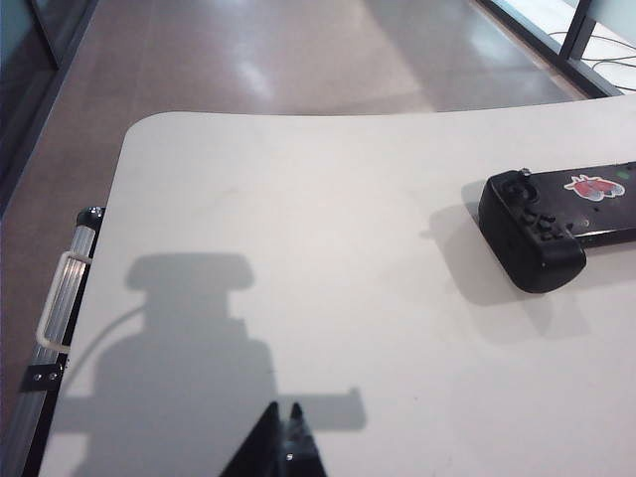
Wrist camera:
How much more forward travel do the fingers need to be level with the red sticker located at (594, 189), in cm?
30.2 centimeters.
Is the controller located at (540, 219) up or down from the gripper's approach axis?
Down.
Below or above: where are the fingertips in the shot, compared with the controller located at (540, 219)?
Below.
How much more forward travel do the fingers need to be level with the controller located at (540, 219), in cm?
24.7 centimeters.
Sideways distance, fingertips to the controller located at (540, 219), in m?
0.170 meters right.
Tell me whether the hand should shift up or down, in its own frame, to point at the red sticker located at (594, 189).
Down.
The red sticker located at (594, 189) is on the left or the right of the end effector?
Right.
